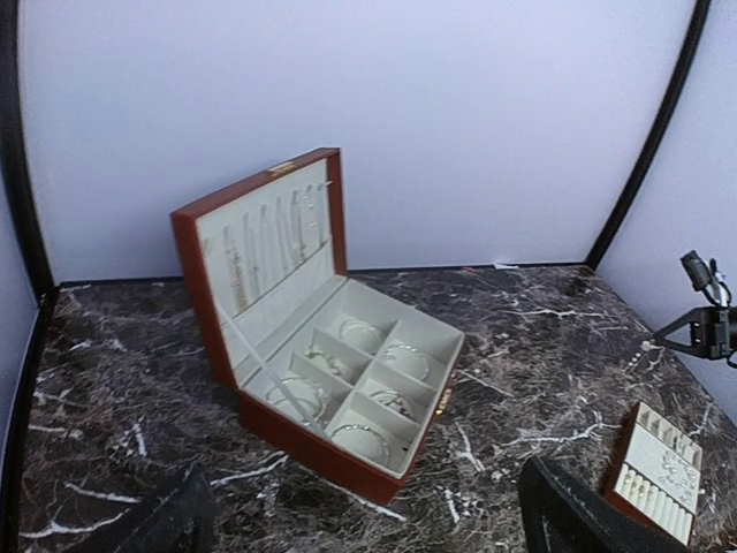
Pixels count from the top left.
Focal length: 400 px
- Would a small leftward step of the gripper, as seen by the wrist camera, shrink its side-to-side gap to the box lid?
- yes
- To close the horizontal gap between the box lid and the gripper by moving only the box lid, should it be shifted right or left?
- right
